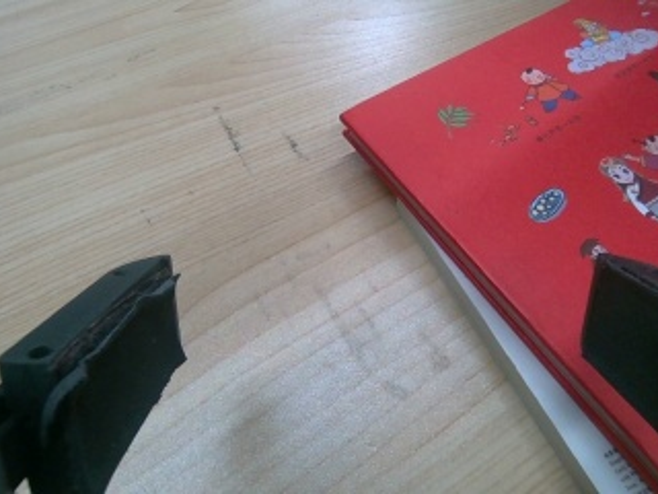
what's the real distance the surface at (525, 33) to the surface at (626, 19)
Use millimetres.
41 millimeters.
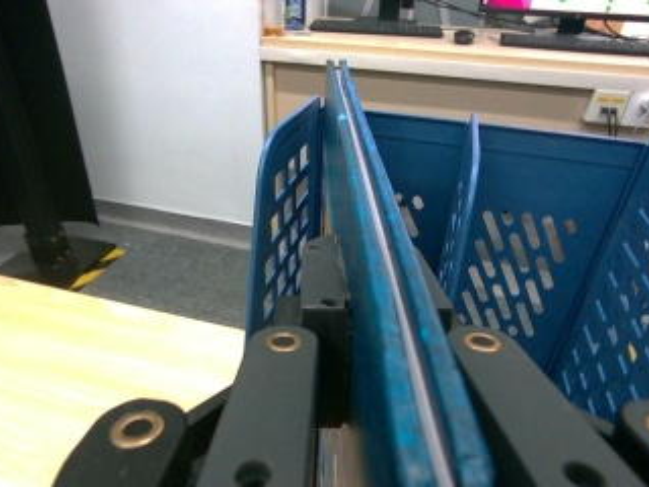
what's the real distance the surface at (7, 153) to the surface at (317, 153)
Use millimetres.
1467 millimeters.
